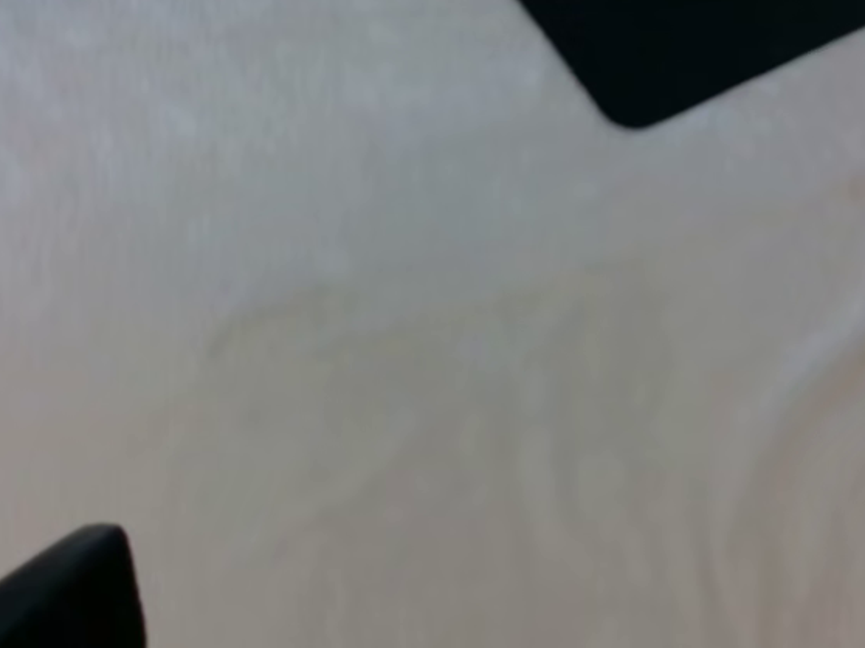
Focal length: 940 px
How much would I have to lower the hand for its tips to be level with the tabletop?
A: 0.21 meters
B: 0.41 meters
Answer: A: 0.21 meters
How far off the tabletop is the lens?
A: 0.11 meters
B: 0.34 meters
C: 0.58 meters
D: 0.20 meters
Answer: B: 0.34 meters
